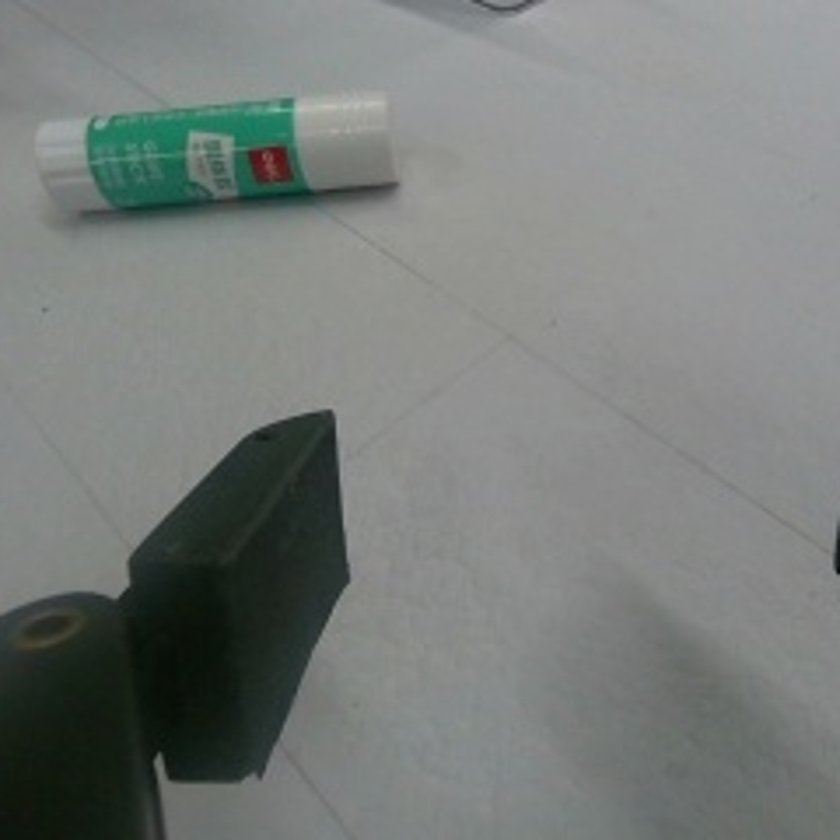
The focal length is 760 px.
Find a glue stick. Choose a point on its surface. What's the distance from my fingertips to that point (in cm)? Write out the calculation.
Where the fingertips would meet: pixel (583, 477), depth ≈ 11.2 cm
Glue stick: pixel (281, 148), depth ≈ 20.4 cm
Ahead = object depth - fingertip depth = 20.4 - 11.2 = 9.2 cm
Right of the fingertips ≈ -7.4 cm
Down from the fingertips ≈ -8.2 cm
Total distance = √(ahead² + right² + down²) = √(9.2² + (-7.4)² + (-8.2)²) = 14.4 cm
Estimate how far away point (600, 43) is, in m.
0.270
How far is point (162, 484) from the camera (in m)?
0.161
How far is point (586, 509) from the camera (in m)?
0.152
